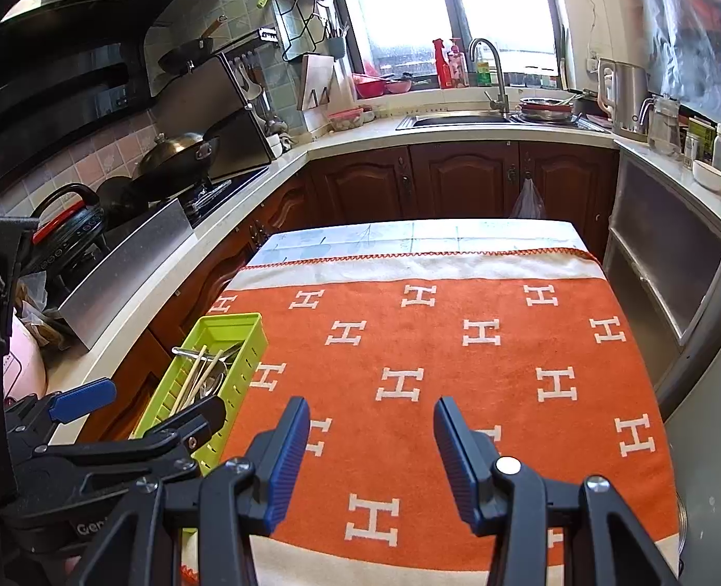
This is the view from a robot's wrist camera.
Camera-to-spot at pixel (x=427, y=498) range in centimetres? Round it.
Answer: 23 centimetres.
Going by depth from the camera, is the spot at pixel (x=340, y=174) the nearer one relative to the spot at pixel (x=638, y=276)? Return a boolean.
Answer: False
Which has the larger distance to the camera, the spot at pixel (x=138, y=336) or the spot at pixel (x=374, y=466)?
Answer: The spot at pixel (x=138, y=336).
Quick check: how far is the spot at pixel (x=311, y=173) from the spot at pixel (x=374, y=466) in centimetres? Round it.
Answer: 103 centimetres.
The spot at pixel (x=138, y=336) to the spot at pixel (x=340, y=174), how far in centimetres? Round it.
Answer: 86 centimetres.
